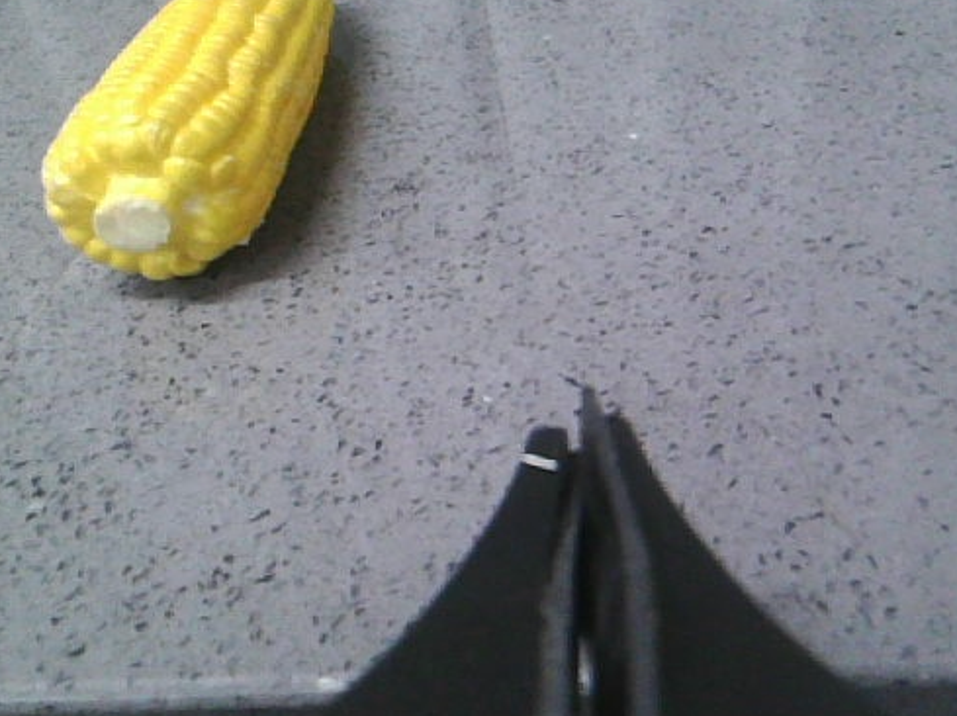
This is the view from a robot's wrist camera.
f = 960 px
### If I'm looking through this camera, how far away is the corn in cm? Reply in plain English.
The camera sees the corn at a depth of 21.5 centimetres.

### How much should the claw move across and up or down to aim at the corn in cm? Reply in plain English.
Centering the claw on the corn means moving it 9.2 centimetres left and 1.1 centimetres up.

